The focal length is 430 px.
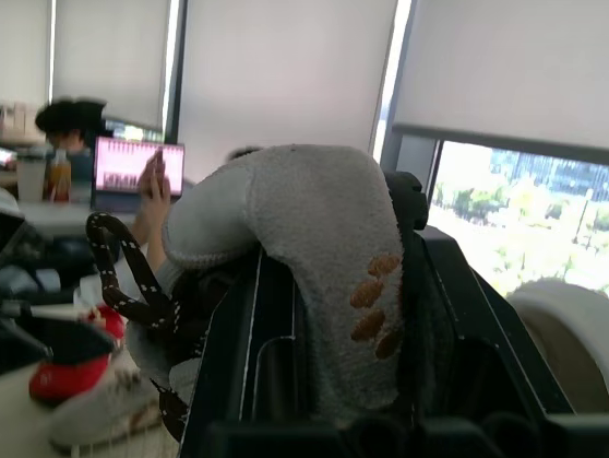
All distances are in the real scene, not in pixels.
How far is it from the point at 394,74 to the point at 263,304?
118.0 centimetres

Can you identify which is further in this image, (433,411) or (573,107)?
(573,107)

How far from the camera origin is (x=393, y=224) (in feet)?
0.24

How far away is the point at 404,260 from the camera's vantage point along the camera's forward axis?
71mm

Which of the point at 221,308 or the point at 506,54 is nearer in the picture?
the point at 221,308

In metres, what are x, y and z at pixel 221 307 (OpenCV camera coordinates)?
(-0.013, 0.012, 0.066)

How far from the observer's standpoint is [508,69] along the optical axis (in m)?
0.91

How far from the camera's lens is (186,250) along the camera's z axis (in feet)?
0.28

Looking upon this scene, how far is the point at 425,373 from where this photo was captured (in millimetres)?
69

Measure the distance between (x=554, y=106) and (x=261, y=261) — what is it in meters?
0.98

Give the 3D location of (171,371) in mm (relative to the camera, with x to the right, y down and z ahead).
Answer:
(-31, 33, 102)

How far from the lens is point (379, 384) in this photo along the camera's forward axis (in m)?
0.07

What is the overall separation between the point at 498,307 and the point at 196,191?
0.192 feet

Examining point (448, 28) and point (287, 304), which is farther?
point (448, 28)

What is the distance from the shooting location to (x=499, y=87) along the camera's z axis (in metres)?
0.93

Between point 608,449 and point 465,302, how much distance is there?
0.02m

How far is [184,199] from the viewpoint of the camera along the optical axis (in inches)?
3.52

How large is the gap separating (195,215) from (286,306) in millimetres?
30

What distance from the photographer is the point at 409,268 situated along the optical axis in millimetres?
72

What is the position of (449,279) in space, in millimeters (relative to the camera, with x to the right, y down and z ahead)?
(23, 8, 68)

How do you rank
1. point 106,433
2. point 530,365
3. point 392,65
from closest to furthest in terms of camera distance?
point 530,365
point 106,433
point 392,65

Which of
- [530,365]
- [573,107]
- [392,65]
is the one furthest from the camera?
[392,65]

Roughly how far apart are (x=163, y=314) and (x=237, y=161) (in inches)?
1.91
